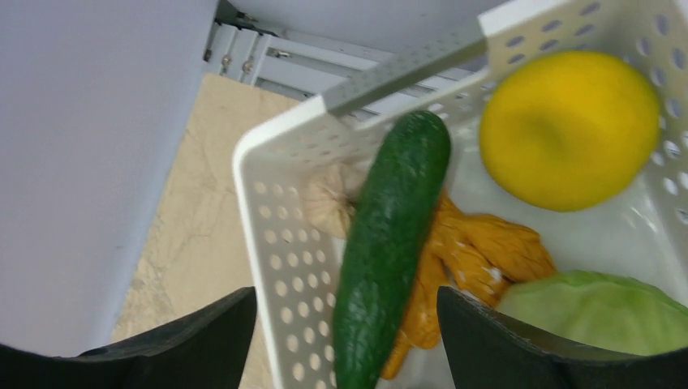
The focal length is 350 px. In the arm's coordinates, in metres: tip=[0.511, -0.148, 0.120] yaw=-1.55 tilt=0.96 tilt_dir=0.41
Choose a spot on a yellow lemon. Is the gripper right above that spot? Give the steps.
Yellow lemon: pixel (569, 123)
Where the gripper would land: (383, 277)
Offset right in the image ~ 0.087 m
Offset up in the image ~ 0.066 m
Image right, in the arm's axes = (cos(yaw), sin(yaw)) = (cos(-1.55), sin(-1.55)) = (0.021, -1.000)
Image up, in the arm's axes = (-sin(yaw), cos(yaw)) = (1.000, 0.021)
Move = offset right * image right + offset up * image up = 0.087 * (0.021, -1.000) + 0.066 * (1.000, 0.021) = (0.068, -0.086) m
New position = tip + move = (0.511, -0.148) + (0.068, -0.086) = (0.579, -0.234) m
Length of the move = sqrt(0.068**2 + (-0.086)**2) = 0.110 m
Lined up (within 0.02 m)? 0.110 >= 0.02, so no
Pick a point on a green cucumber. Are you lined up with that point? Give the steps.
Green cucumber: pixel (402, 186)
Where the gripper would land: (383, 277)
Offset right in the image ~ 0.012 m
Offset up in the image ~ 0.047 m
Image right, in the arm's axes = (cos(yaw), sin(yaw)) = (cos(-1.55), sin(-1.55)) = (0.021, -1.000)
Image up, in the arm's axes = (-sin(yaw), cos(yaw)) = (1.000, 0.021)
Move = offset right * image right + offset up * image up = 0.012 * (0.021, -1.000) + 0.047 * (1.000, 0.021) = (0.047, -0.011) m
New position = tip + move = (0.511, -0.148) + (0.047, -0.011) = (0.558, -0.159) m
Length of the move = sqrt(0.047**2 + (-0.011)**2) = 0.048 m
Lined up (within 0.02 m)? 0.048 >= 0.02, so no
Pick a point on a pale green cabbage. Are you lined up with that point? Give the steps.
Pale green cabbage: pixel (608, 311)
Where the gripper would land: (383, 277)
Offset right in the image ~ 0.095 m
Offset up in the image ~ -0.008 m
Image right, in the arm's axes = (cos(yaw), sin(yaw)) = (cos(-1.55), sin(-1.55)) = (0.021, -1.000)
Image up, in the arm's axes = (-sin(yaw), cos(yaw)) = (1.000, 0.021)
Move = offset right * image right + offset up * image up = 0.095 * (0.021, -1.000) + (-0.008) * (1.000, 0.021) = (-0.006, -0.095) m
New position = tip + move = (0.511, -0.148) + (-0.006, -0.095) = (0.505, -0.243) m
Length of the move = sqrt((-0.006)**2 + (-0.095)**2) = 0.095 m
Lined up (within 0.02 m)? 0.095 >= 0.02, so no
